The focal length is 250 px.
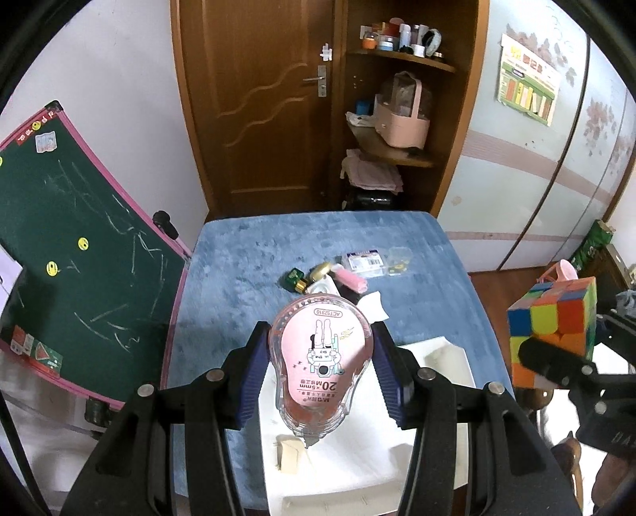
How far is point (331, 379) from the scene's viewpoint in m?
0.10

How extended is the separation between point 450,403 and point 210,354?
1.386 feet

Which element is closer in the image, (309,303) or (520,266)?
(309,303)

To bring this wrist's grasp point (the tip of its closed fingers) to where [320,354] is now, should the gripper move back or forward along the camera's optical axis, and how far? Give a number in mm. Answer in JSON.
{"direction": "back", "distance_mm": 33}

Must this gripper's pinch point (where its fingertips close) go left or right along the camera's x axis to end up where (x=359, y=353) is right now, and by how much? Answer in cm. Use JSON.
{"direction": "right", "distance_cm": 1.8}

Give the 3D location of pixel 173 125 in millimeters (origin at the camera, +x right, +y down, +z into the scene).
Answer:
(-751, -723, 940)

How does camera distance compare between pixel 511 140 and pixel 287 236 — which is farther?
pixel 511 140

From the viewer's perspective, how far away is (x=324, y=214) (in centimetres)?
63.7

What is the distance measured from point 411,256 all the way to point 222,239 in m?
0.46

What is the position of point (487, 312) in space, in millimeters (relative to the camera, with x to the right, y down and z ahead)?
(996, 280, 1173)

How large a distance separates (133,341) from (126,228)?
27.8cm

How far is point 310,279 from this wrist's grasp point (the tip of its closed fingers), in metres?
0.35

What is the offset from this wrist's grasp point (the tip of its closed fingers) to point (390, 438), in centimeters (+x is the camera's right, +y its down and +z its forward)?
(11.3, 23.7, 17.2)

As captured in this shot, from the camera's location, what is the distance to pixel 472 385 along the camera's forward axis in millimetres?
278

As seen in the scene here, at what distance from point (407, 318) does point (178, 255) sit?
648 millimetres

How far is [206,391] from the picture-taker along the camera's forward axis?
0.07 meters

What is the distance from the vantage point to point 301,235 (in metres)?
0.58

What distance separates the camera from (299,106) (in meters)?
1.12

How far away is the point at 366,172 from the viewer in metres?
1.14

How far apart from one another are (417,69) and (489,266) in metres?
1.25

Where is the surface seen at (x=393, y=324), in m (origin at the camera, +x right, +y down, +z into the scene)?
(0.141, 0.111, 0.436)

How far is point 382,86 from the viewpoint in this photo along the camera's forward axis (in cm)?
86.4

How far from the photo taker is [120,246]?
17.51 inches

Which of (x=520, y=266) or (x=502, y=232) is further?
(x=520, y=266)

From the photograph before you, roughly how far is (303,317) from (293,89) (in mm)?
1334

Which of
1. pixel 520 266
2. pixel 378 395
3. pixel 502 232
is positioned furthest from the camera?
pixel 520 266

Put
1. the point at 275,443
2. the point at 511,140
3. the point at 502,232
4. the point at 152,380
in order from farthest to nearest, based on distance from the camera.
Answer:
the point at 502,232
the point at 511,140
the point at 152,380
the point at 275,443
